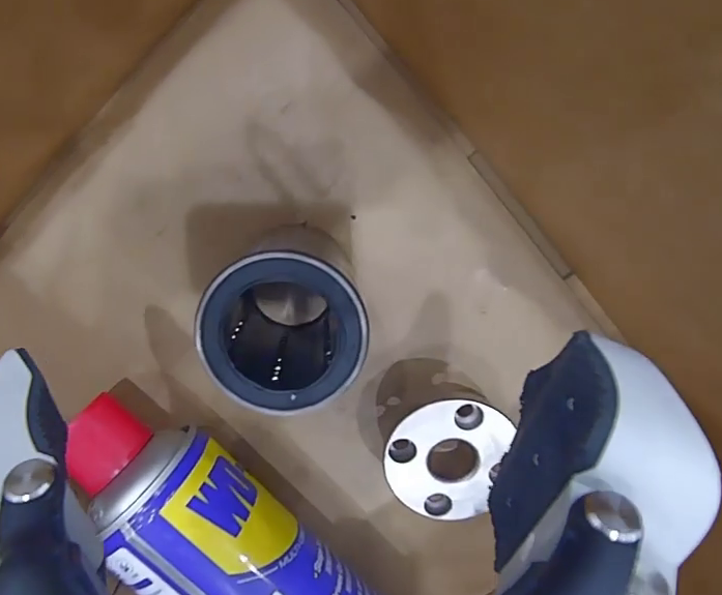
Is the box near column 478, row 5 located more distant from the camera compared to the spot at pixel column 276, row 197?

no

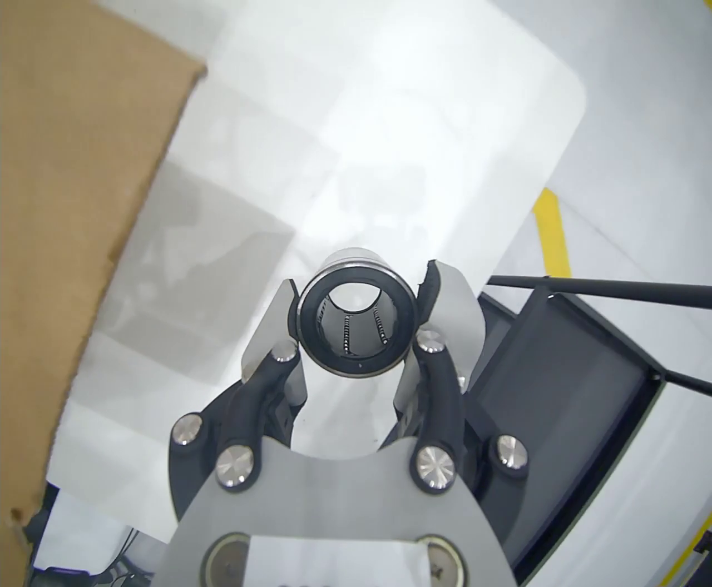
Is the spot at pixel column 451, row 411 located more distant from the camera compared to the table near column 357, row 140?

no

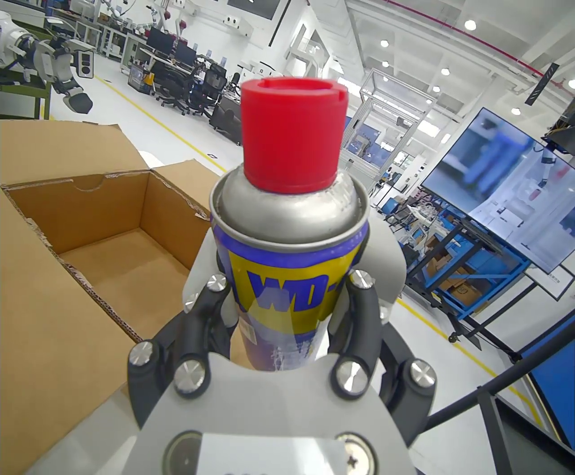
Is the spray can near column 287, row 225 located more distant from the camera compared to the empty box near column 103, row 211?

no

